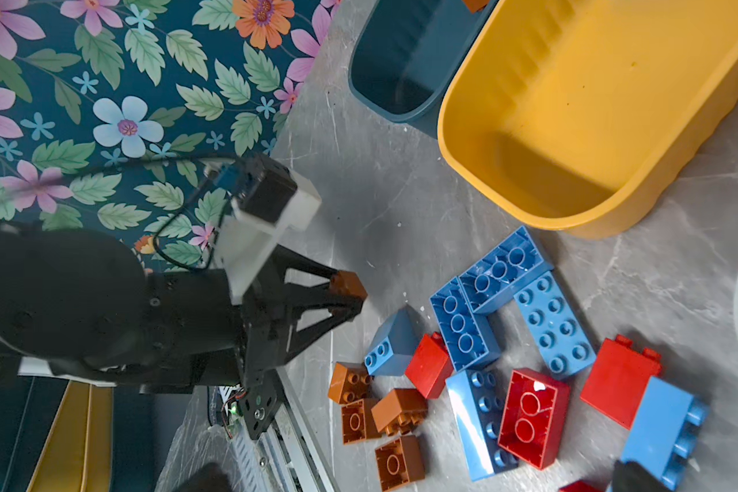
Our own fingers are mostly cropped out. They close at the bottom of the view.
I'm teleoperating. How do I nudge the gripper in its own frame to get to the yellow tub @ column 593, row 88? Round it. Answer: Right: 13 centimetres; up: 7 centimetres; forward: 24 centimetres
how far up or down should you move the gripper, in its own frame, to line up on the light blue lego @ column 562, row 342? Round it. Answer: Down: 7 centimetres
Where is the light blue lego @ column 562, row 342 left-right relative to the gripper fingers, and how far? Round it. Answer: Right: 10 centimetres
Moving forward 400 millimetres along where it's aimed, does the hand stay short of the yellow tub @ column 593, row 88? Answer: No
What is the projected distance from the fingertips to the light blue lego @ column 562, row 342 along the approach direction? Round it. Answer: 14 centimetres
